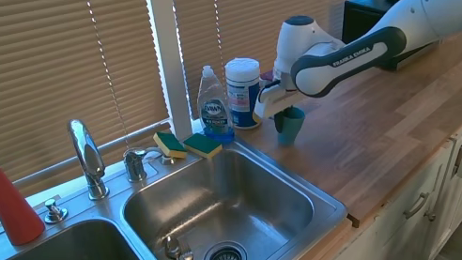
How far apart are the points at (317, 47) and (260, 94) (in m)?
0.184
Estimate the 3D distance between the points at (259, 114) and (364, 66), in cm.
31.5
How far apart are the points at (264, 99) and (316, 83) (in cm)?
18.0
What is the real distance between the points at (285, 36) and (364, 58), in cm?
20.9
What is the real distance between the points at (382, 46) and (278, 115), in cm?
39.4
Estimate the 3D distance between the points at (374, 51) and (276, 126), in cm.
42.2
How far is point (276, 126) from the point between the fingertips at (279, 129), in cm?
1.9
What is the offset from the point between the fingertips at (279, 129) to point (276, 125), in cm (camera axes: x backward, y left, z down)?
1.8, 0.8, -1.2
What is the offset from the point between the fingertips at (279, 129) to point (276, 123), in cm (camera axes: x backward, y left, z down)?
2.3, 0.8, -1.7
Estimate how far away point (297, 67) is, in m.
0.822
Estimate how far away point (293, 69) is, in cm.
83.4
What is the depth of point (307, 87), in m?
0.819
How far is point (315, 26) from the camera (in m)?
0.879
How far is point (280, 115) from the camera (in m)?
1.041
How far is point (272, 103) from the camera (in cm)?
96.8
